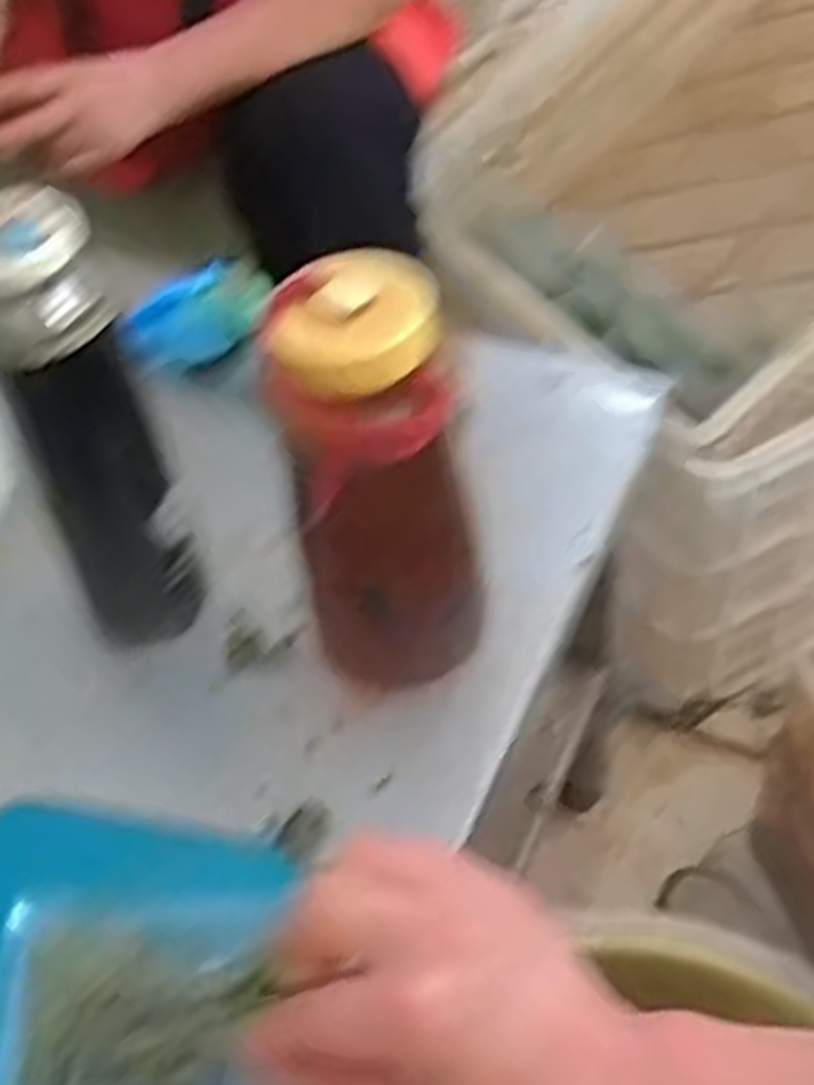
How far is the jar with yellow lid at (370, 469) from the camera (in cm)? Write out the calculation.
Edge pixels: (336, 253), (412, 687)
Real span ≈ 19.3 cm
Span in pixels = sqrt((412 - 336)^2 + (687 - 253)^2) = 441 px
Focal length ≈ 1220 px
Distance = focal length * real span / span in pixels = 1220 * 19.3 / 441 = 53.4 cm
